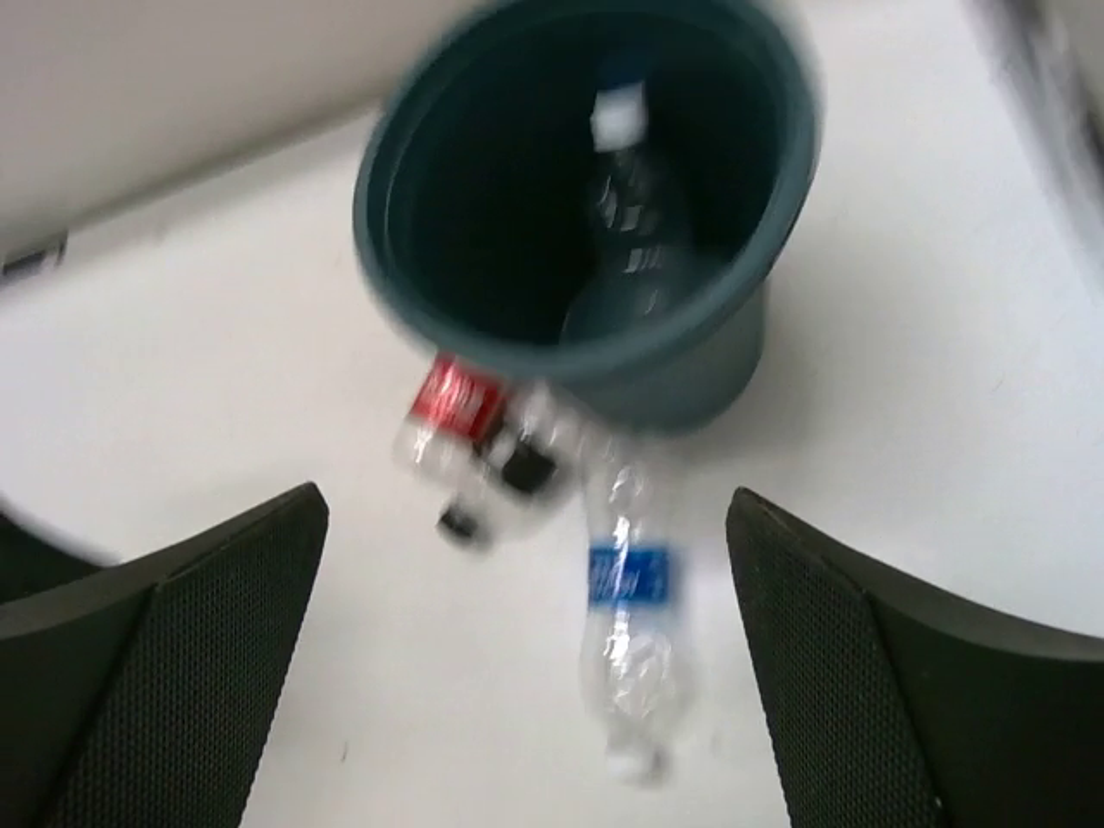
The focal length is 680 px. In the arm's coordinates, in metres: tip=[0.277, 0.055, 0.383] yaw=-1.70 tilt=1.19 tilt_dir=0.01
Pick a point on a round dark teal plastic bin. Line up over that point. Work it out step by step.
Round dark teal plastic bin: at (470, 216)
Spot straight below the gripper: (707, 583)
Gap right in the image ≈ -0.121 m
Gap up in the image ≈ 0.225 m
Image right, in the arm's axes = (cos(yaw), sin(yaw)) = (cos(-1.70), sin(-1.70)) = (-0.129, -0.992)
Image up, in the arm's axes = (-sin(yaw), cos(yaw)) = (0.992, -0.129)
Move = gap right * image right + gap up * image up = -0.121 * (-0.129, -0.992) + 0.225 * (0.992, -0.129) = (0.239, 0.091) m
Target = tip + move = (0.277, 0.055) + (0.239, 0.091) = (0.516, 0.146) m
Length of the move = sqrt(0.239^2 + 0.091^2) = 0.256 m
Lined up before the move (within 0.02 m)? 0.256 >= 0.02, so no
